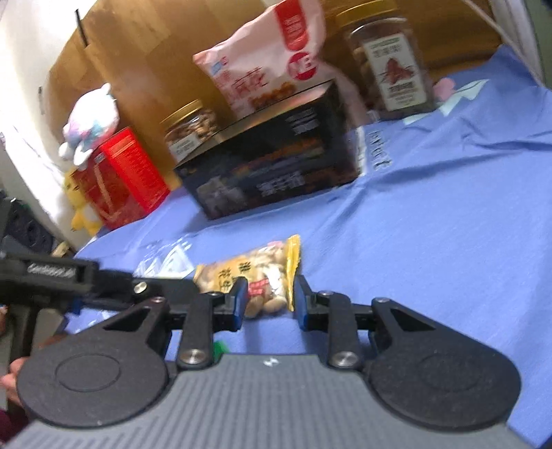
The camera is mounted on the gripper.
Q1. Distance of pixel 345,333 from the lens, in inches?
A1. 2.6 in.

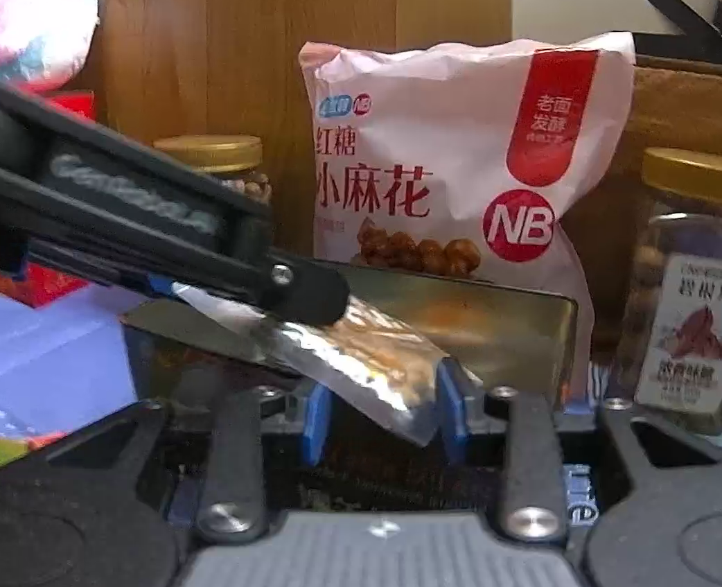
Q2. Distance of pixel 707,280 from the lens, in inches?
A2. 9.3 in.

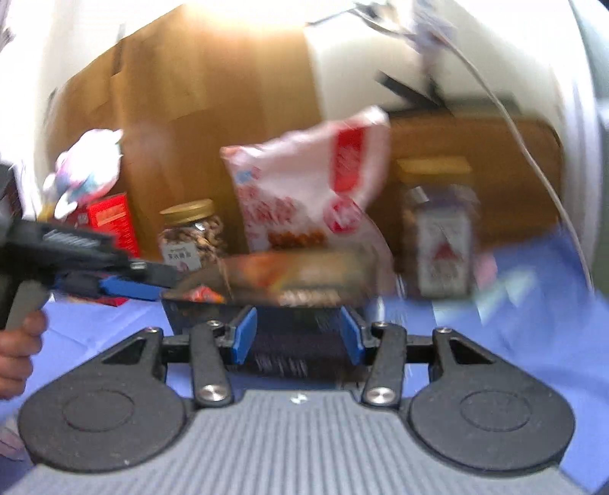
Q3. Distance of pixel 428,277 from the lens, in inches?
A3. 11.8 in.

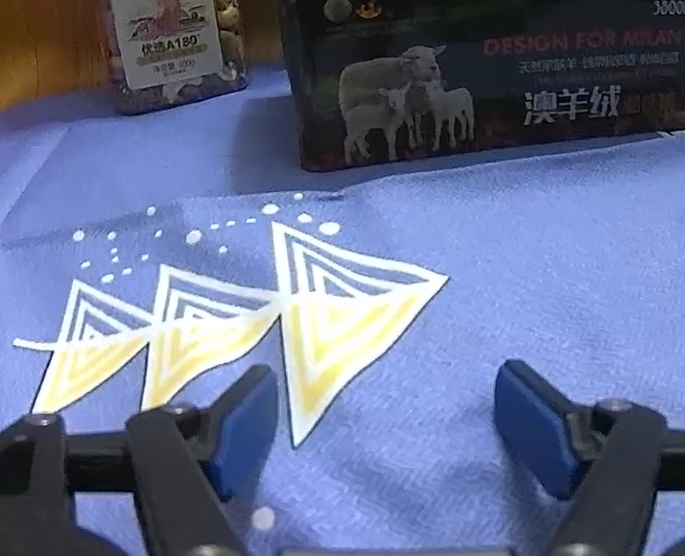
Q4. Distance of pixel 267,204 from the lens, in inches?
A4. 9.5 in.

